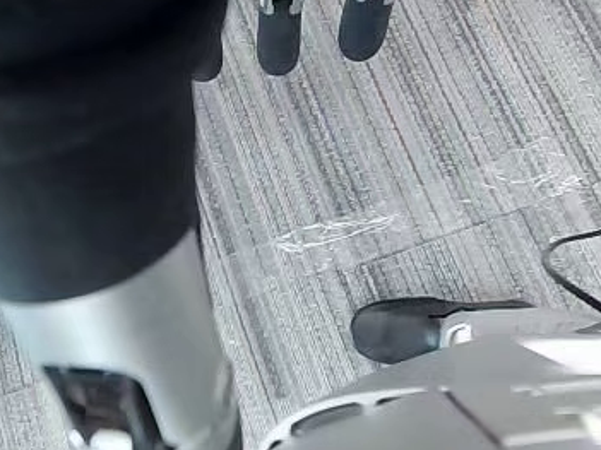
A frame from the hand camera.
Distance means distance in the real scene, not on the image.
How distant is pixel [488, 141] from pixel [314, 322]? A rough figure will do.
28 centimetres
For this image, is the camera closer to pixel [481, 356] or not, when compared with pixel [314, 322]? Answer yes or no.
Yes
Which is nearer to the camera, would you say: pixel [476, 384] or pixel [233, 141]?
Pixel [476, 384]
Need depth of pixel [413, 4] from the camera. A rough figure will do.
64 centimetres
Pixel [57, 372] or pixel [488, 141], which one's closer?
Pixel [57, 372]
